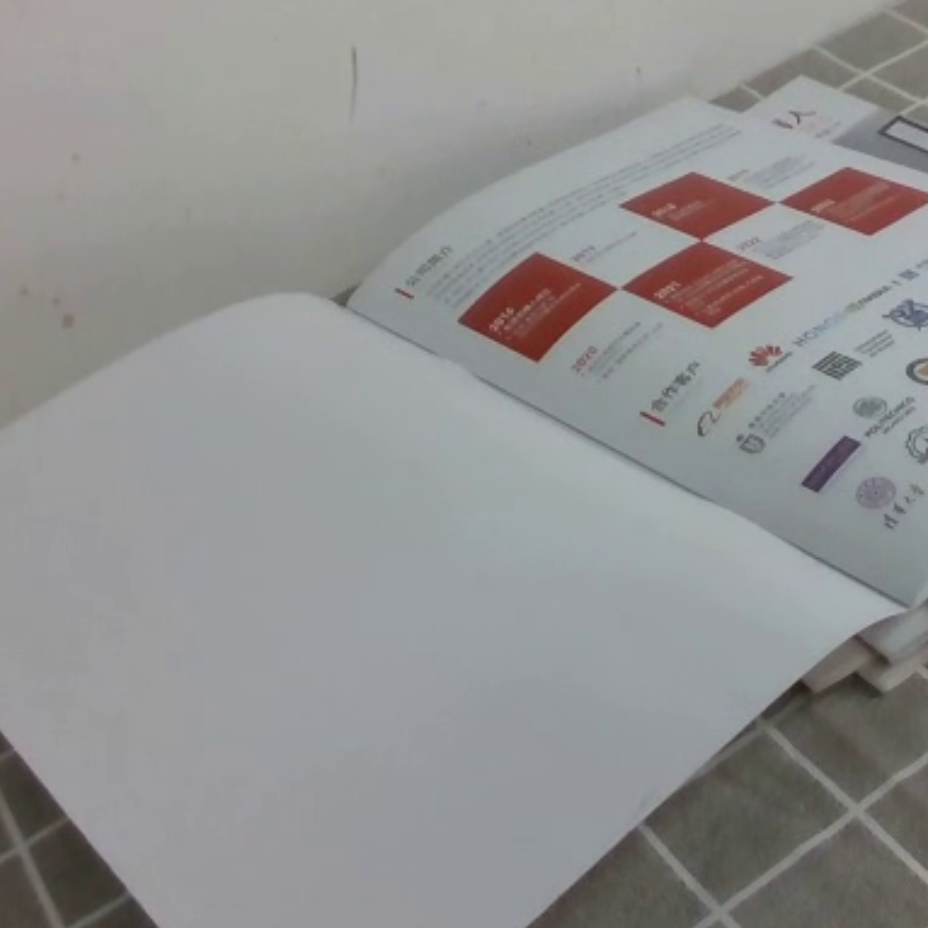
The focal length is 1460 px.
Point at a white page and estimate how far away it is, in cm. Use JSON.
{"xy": [347, 643], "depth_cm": 46.6}
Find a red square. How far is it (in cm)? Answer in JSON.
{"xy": [541, 299], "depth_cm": 58.1}
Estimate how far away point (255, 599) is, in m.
0.488
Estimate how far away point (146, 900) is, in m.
0.400
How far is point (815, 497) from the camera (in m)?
0.468
